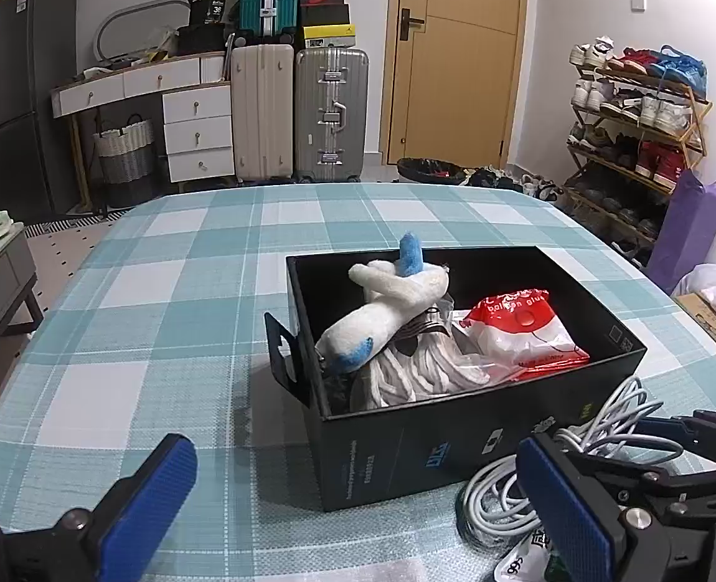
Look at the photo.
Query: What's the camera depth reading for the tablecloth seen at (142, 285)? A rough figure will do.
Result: roughly 32 centimetres
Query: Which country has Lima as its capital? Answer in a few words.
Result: Peru
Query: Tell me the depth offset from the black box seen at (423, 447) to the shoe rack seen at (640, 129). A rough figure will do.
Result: roughly 99 centimetres
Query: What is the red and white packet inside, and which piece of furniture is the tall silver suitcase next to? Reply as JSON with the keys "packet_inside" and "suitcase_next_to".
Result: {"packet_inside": "black box", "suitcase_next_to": "white desk with drawers"}
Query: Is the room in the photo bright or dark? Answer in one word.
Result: Bright
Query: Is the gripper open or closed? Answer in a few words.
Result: It is open
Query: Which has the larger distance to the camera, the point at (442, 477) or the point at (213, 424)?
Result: the point at (213, 424)
